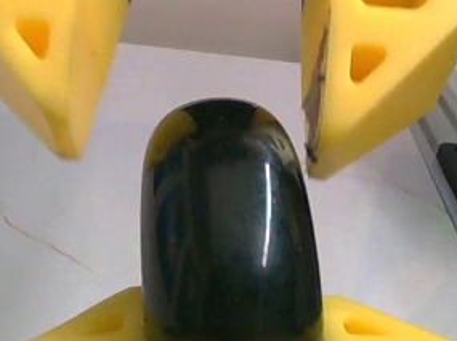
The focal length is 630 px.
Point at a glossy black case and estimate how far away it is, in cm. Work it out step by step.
Position in the image: (231, 277)
Edge pixels: (143, 292), (319, 282)
Apparent span = √((319 - 143)² + (292 - 282)²) = 176 px
Real span ≈ 1.9 cm
Depth = focal length · real span / apparent span = 630 · 1.9 / 176 = 6.8 cm
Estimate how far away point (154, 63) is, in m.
0.58
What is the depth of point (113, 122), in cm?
47.1
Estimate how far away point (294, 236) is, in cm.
6.9
